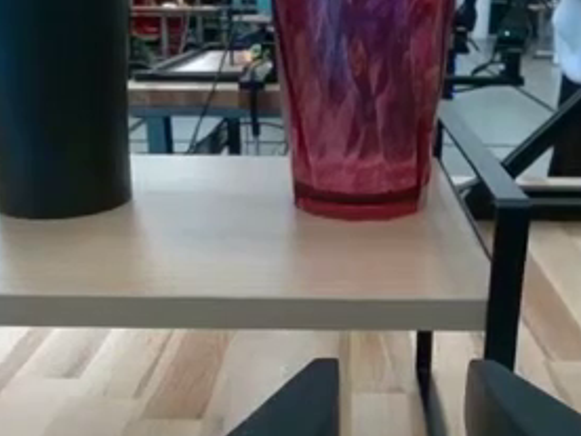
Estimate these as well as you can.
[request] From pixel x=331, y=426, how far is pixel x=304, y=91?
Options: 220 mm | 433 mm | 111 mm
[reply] 220 mm
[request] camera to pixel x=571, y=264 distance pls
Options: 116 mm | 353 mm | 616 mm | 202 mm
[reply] 616 mm
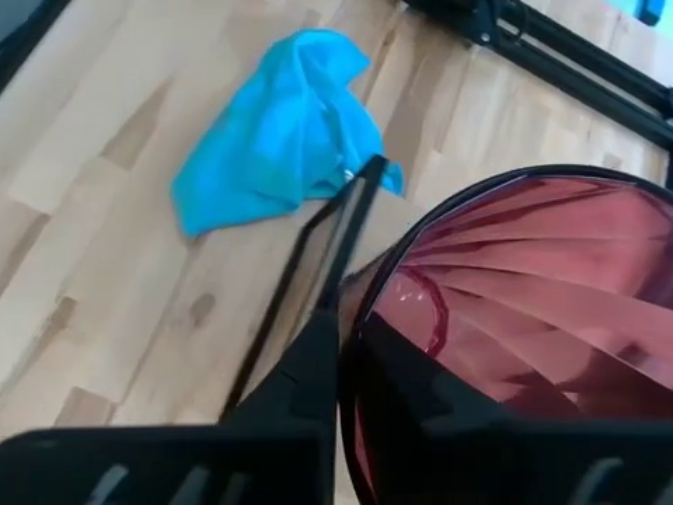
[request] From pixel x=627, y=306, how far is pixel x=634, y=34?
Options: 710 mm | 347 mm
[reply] 710 mm
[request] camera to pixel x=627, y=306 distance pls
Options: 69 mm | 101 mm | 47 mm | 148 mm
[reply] 148 mm
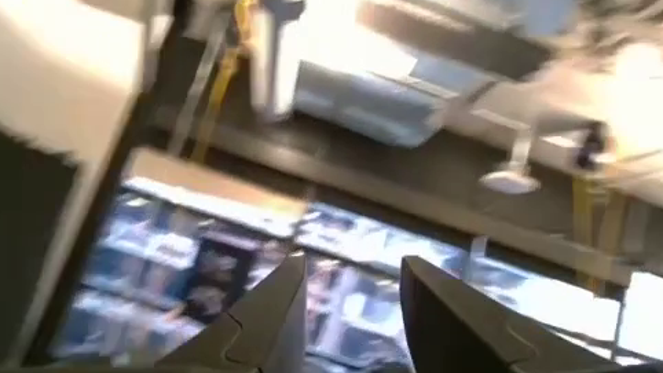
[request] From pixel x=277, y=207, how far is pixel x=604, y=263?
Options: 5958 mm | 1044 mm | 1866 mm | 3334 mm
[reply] 3334 mm
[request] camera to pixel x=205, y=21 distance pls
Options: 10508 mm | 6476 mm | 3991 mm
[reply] 3991 mm
